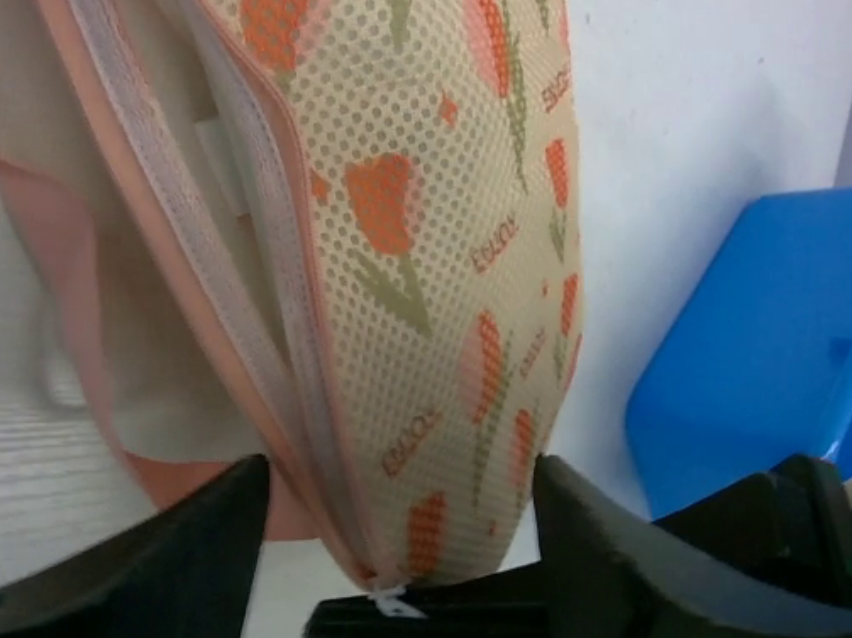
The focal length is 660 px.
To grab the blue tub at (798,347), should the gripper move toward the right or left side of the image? Right
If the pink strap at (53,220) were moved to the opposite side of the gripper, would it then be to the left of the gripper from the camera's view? No
